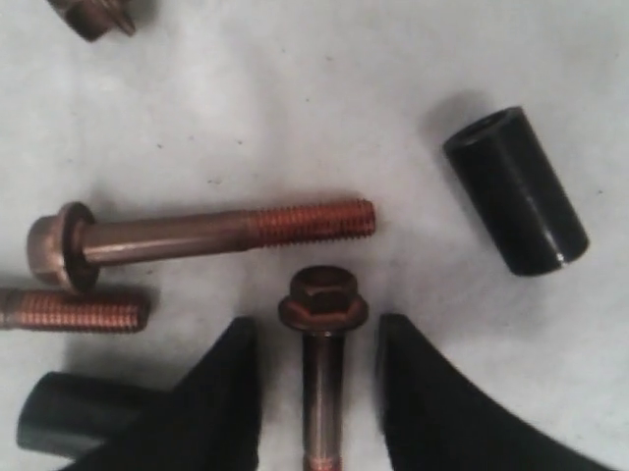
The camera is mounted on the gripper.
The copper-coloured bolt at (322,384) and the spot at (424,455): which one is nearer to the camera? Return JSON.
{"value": "spot at (424,455)"}
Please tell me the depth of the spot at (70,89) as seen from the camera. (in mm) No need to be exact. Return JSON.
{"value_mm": 109}
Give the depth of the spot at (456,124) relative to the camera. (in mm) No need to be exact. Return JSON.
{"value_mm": 114}
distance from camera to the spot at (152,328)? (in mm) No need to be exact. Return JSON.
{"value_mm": 121}
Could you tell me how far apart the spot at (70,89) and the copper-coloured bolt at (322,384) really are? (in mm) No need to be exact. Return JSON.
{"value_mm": 87}
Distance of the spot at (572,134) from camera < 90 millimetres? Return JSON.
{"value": false}
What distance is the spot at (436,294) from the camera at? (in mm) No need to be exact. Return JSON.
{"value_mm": 123}
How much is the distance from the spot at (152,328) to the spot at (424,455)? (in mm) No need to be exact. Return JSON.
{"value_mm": 75}
